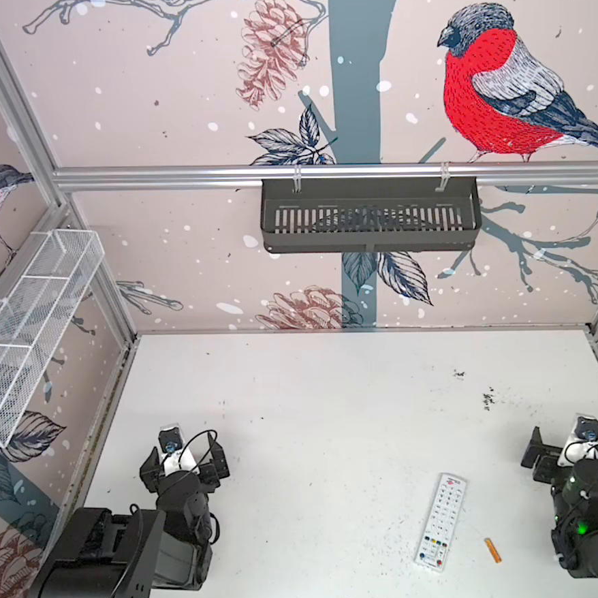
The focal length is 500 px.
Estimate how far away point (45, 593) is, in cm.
45.7
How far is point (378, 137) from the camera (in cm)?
94.7
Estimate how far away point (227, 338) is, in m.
1.26
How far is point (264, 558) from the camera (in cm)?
88.7
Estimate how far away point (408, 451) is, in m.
1.03
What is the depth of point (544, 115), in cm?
90.8
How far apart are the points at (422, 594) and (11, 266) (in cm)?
90.5
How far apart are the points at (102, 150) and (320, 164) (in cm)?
41.5
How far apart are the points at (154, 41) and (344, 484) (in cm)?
84.7
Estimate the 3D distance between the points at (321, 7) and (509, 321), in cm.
81.8
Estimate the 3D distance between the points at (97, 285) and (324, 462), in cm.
68.1
